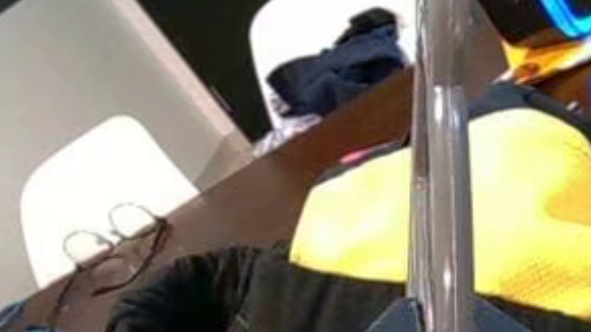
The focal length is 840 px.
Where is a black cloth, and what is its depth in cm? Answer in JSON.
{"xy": [316, 82], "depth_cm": 104.8}
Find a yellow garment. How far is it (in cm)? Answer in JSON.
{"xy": [557, 245], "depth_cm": 20.5}
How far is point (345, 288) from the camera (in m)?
0.22
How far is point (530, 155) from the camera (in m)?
0.22
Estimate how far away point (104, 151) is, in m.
1.03
